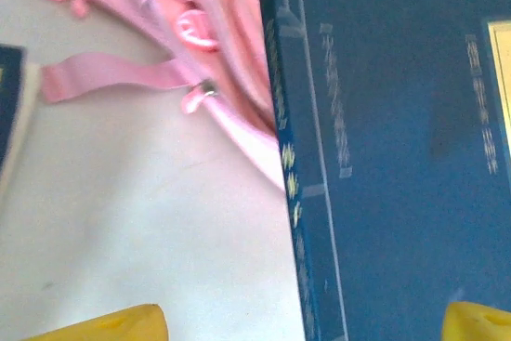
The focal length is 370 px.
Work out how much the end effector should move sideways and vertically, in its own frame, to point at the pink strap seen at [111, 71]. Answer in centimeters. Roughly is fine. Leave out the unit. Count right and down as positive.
(-14, -3)

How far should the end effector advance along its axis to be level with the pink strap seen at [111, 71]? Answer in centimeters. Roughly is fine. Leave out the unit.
21

